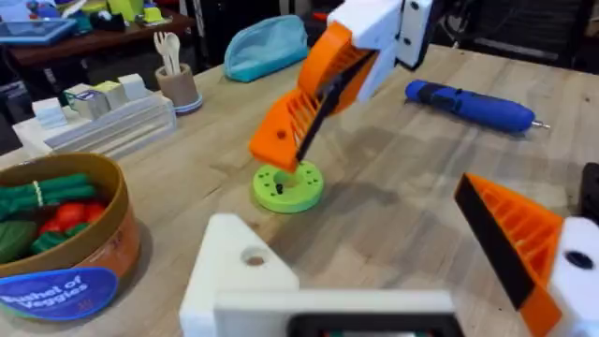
[INFO] the spot at column 348, row 167 distance from the spot at column 422, row 46 (centimetres): 21.1
[INFO] distance the spot at column 334, row 60 to the spot at column 145, row 307 (centimetres): 27.1
[INFO] depth difference (the spot at column 348, row 167 farther than the spot at column 334, row 60) (centimetres): 22.6
[INFO] the spot at column 60, row 290 distance from lens (centimetres): 26.3
[INFO] the spot at column 84, row 144 distance from viewpoint (centimetres): 47.1
[INFO] the spot at column 145, row 307 z-depth (centimetres): 31.1
[INFO] farther from camera (the spot at column 71, row 68 vs the spot at column 422, row 46): spot at column 71, row 68
